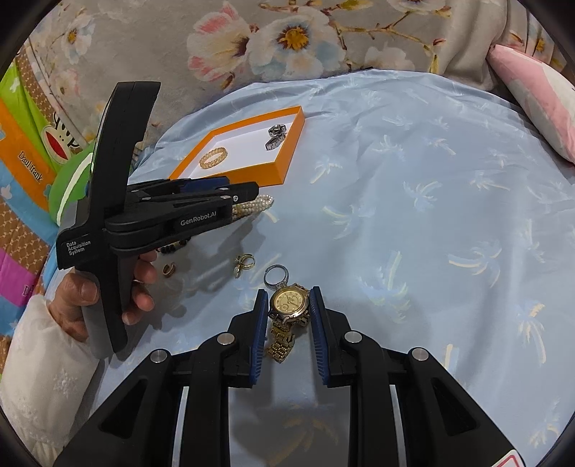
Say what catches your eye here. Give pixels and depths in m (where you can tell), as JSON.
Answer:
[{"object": "gold bracelet", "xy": [214, 157]}, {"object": "pearl bracelet", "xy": [255, 207]}, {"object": "orange box tray", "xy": [273, 172], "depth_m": 0.248}, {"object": "silver ring", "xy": [276, 276]}, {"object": "gold ring", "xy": [244, 264]}, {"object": "gold watch", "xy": [289, 302], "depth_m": 0.123}]

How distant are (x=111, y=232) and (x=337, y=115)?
0.375 metres

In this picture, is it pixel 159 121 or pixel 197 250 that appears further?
pixel 159 121

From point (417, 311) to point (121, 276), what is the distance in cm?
20.4

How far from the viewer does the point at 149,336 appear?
0.555 feet

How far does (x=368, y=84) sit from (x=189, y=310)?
48.2 cm

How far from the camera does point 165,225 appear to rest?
10.8cm

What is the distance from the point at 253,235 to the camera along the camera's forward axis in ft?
0.710

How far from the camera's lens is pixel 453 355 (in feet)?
0.310

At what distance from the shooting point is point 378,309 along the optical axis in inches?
5.26

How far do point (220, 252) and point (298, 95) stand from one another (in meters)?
0.356

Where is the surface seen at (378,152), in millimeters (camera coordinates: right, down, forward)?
(106, -106, 235)

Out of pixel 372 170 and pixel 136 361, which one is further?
pixel 372 170

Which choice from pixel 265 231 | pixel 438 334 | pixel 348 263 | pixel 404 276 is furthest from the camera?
pixel 265 231

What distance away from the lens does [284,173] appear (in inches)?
10.40

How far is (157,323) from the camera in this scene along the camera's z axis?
177 mm

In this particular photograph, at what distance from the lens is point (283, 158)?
26.1 cm

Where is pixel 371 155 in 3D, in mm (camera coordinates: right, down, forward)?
(98, -102, 237)
